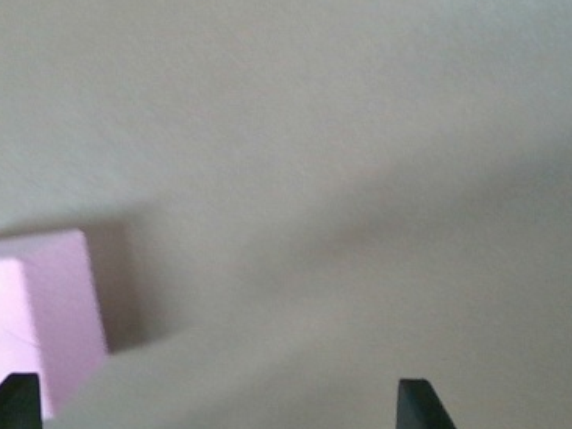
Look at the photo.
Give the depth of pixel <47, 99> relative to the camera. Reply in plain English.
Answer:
I'd say 0.257 meters.
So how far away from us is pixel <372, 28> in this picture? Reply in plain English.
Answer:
0.244 meters, roughly.
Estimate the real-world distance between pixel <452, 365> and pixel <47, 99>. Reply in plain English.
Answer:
Best guess: 0.209 meters.
